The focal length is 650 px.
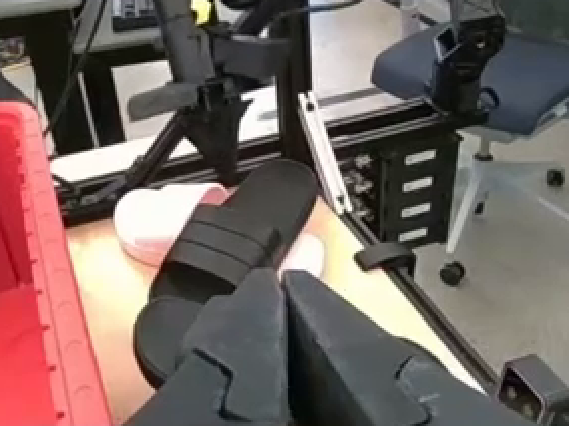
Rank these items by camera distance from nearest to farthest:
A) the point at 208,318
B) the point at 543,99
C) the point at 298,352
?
the point at 298,352, the point at 208,318, the point at 543,99

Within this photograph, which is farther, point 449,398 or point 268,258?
point 268,258

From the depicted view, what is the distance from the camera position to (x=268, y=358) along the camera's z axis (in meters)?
0.074

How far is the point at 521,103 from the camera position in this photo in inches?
65.32

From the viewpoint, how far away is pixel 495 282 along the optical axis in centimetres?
190.9

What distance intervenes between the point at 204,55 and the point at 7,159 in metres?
0.213

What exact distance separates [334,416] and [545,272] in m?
1.999

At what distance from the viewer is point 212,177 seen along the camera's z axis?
0.829 metres

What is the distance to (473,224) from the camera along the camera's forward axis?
212.4 cm

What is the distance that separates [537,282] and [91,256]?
4.941 feet

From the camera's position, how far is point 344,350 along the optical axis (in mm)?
77

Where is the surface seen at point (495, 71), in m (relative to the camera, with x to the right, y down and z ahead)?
(0.566, -0.386, 1.803)

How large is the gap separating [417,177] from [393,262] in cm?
26.4

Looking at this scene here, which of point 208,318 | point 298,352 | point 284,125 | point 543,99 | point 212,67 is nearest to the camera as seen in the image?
point 298,352

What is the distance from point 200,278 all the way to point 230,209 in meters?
0.084

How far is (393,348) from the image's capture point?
0.078 meters

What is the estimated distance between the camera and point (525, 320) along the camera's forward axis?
1784 mm

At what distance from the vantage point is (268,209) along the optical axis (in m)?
0.648

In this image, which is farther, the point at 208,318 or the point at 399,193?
the point at 399,193

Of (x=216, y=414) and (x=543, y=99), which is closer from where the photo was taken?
(x=216, y=414)

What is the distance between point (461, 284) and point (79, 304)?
1.663 metres

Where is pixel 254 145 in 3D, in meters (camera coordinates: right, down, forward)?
(-0.042, -0.090, 0.867)

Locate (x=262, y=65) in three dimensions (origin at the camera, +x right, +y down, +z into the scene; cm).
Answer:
(-2.1, -13.2, 57.5)
